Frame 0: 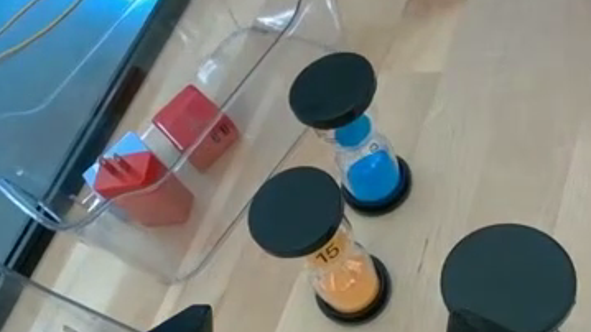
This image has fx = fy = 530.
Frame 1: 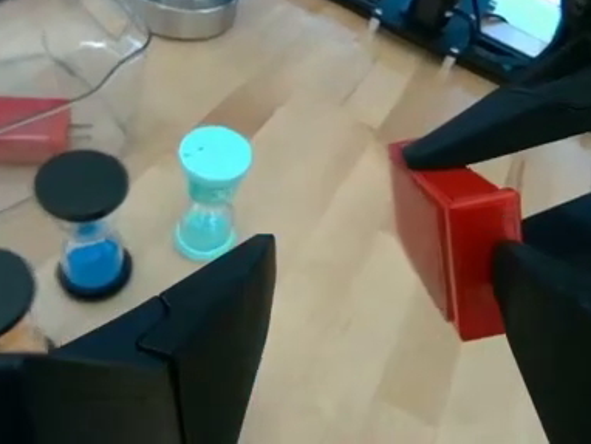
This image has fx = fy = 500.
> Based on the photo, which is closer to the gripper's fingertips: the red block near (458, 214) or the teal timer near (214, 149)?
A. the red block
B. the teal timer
A
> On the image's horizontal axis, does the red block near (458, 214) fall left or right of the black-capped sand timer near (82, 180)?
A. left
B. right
B
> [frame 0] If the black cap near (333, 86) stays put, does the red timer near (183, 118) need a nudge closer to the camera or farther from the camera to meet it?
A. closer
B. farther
A
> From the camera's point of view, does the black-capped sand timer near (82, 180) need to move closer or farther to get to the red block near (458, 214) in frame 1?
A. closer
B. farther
A
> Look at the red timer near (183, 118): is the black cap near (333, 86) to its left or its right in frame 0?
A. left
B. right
B
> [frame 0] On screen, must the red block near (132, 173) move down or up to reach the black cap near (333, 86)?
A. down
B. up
B
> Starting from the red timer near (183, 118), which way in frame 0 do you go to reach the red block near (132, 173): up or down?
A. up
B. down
B
